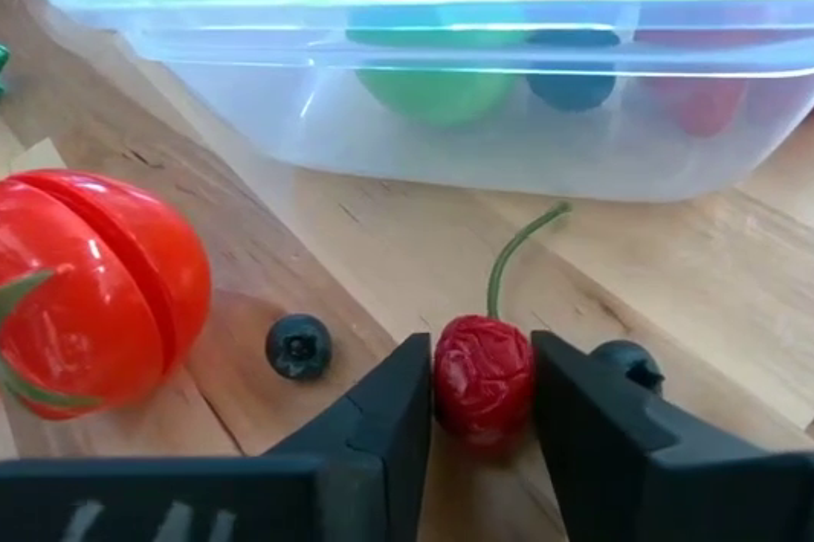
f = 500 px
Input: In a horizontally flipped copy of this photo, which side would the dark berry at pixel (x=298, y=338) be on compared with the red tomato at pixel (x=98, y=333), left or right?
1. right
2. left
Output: 2
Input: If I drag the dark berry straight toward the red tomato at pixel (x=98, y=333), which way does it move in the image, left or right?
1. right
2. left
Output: 2
